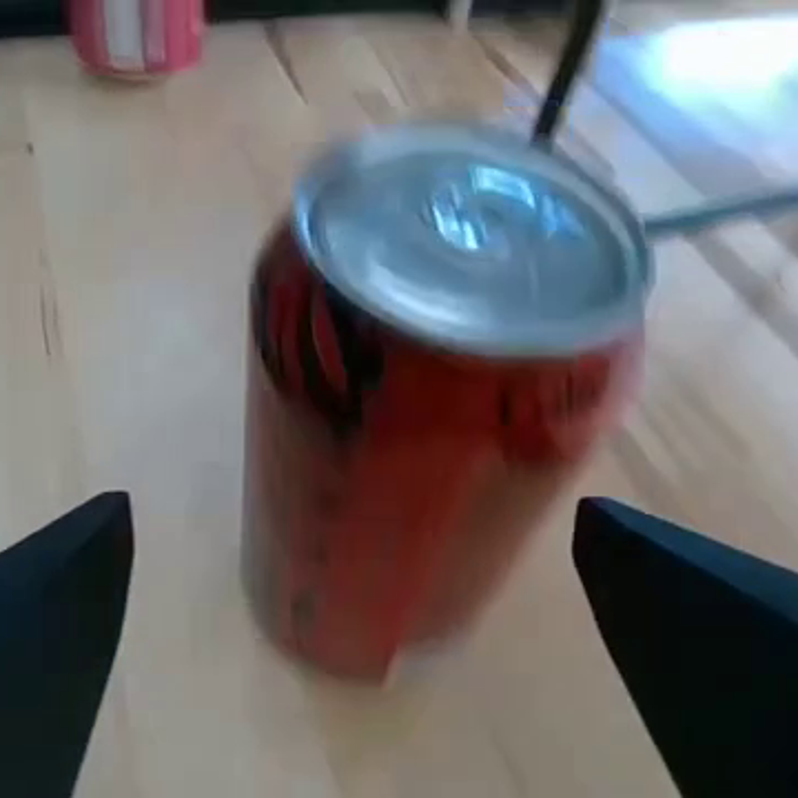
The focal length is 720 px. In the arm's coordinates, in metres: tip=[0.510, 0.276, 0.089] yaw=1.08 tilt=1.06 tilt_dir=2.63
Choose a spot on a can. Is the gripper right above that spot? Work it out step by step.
Can: pixel (455, 273)
Going straight down, the gripper lands at: (336, 707)
Gap right in the image ≈ 0.011 m
Gap up in the image ≈ 0.023 m
Image right, in the arm's axes = (cos(yaw), sin(yaw)) = (cos(1.08), sin(1.08)) = (0.471, 0.882)
Image up, in the arm's axes = (-sin(yaw), cos(yaw)) = (-0.882, 0.471)
Move = gap right × image right + gap up × image up = 0.011 × (0.471, 0.882) + 0.023 × (-0.882, 0.471) = (-0.015, 0.021) m
Target = tip + move = (0.510, 0.276) + (-0.015, 0.021) = (0.495, 0.297) m
Length of the move = √((-0.015)² + 0.021²) = 0.026 m
Lined up (within 0.02 m)? 0.026 ≥ 0.02, so no
